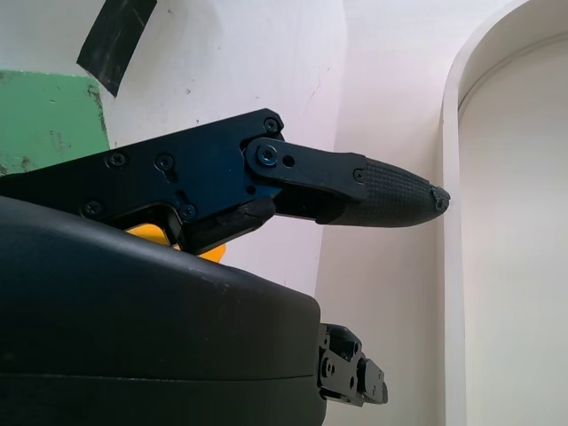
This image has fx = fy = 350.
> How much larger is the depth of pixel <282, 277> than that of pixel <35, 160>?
about 398 millimeters
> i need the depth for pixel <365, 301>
about 710 millimeters
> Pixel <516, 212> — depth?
about 782 millimeters
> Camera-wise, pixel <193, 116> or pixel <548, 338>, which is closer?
pixel <193, 116>
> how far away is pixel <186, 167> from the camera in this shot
about 83 millimeters
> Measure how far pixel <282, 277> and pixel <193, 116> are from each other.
about 306 millimeters
